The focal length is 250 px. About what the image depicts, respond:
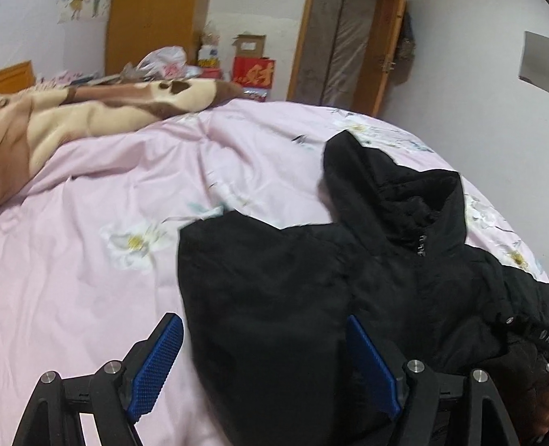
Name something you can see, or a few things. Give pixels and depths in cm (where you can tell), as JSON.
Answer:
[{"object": "pink bed cover", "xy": [86, 288], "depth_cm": 22.7}, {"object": "black padded jacket", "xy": [390, 256], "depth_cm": 29.8}, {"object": "door", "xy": [380, 51], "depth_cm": 174.1}, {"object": "wooden wardrobe", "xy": [155, 17]}]

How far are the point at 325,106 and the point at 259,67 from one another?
1.009m

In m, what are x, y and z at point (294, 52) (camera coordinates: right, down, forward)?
(0.216, -1.761, 2.135)

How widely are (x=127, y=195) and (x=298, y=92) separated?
2.724 m

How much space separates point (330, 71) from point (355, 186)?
2.796 metres

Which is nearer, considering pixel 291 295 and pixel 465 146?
pixel 291 295

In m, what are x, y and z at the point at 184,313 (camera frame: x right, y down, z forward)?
(-0.090, 0.089, 0.226)

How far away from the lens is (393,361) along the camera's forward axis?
0.228ft

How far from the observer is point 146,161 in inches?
17.43

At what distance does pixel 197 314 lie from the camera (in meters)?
0.191

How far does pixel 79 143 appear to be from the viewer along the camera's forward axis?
406mm

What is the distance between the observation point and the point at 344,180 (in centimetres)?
37.8

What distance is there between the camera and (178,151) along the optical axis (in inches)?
18.27

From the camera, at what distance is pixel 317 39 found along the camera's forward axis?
7.308ft

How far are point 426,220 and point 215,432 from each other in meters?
0.427

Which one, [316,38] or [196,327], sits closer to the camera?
[196,327]

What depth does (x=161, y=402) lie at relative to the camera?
0.522ft
